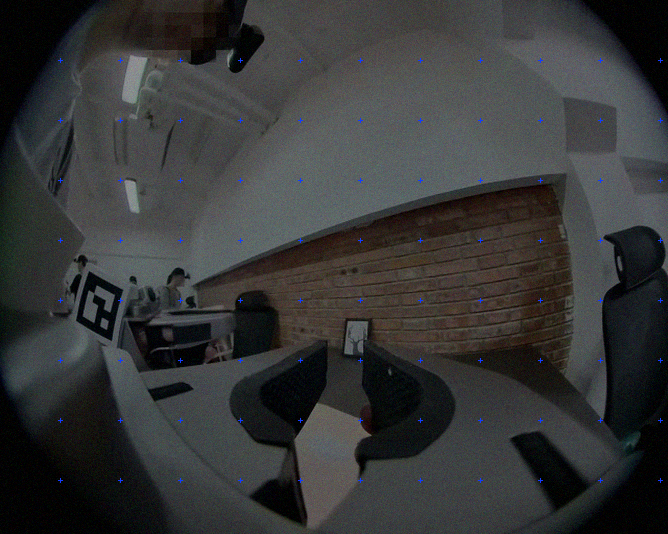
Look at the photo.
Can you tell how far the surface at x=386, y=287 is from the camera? ~0.736 metres
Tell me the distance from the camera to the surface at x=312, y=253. ~0.997 metres
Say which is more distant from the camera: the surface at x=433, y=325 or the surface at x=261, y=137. the surface at x=261, y=137
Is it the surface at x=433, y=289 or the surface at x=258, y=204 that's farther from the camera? the surface at x=258, y=204
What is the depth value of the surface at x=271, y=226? ~1.036 metres
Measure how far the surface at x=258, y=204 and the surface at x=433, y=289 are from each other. ~1.362 metres
